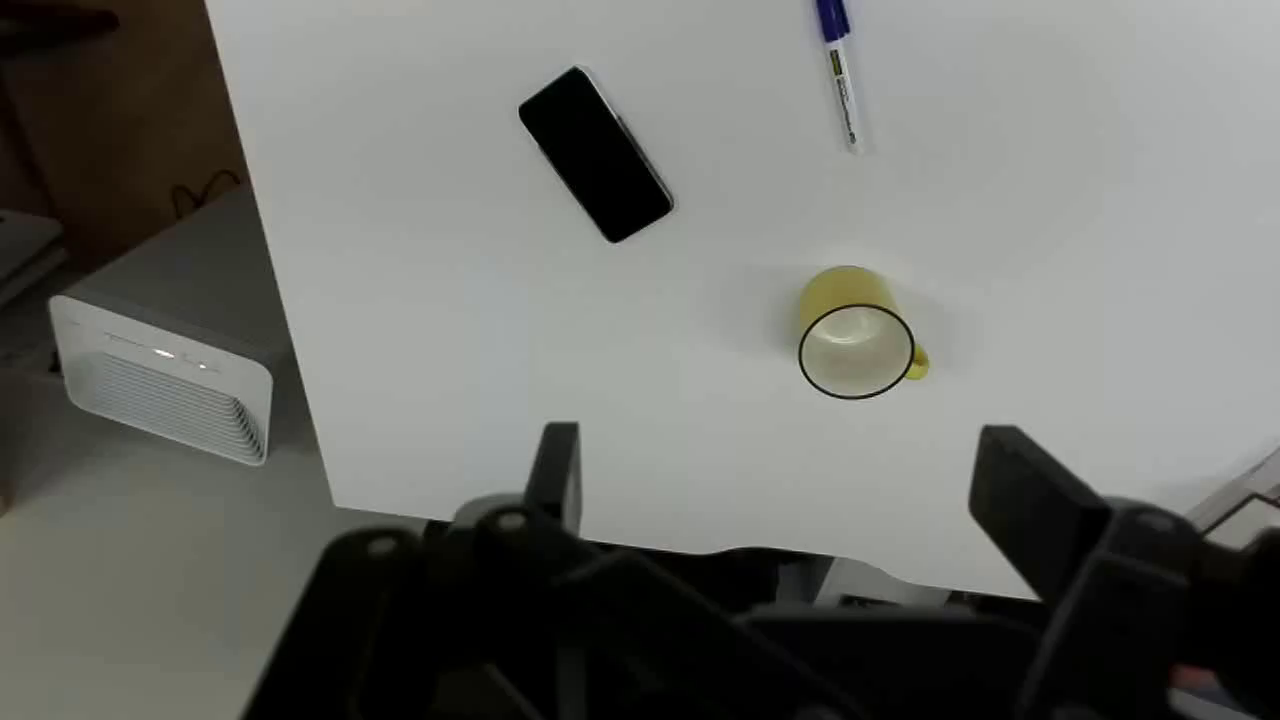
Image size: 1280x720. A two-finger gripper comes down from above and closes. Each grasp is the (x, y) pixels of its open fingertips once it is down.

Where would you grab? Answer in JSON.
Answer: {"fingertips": [[796, 304], [903, 293]]}

